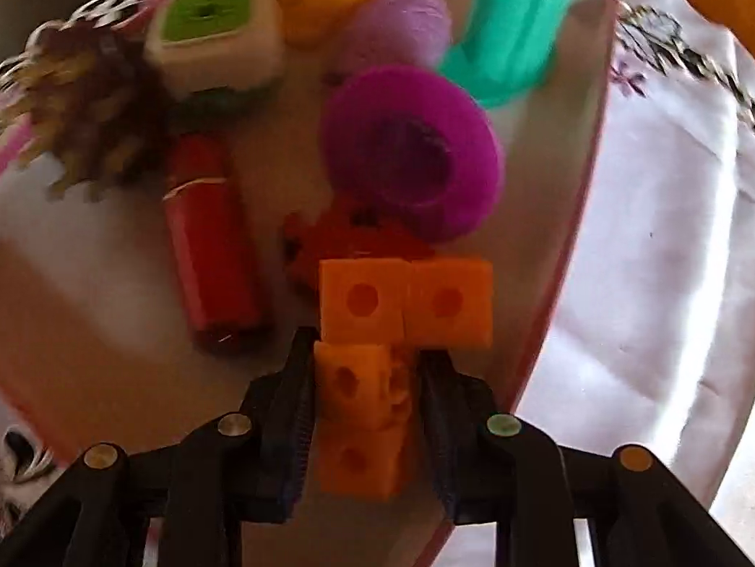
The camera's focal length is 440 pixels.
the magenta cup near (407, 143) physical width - 5.6 centimeters
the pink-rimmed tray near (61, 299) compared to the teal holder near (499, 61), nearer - the pink-rimmed tray
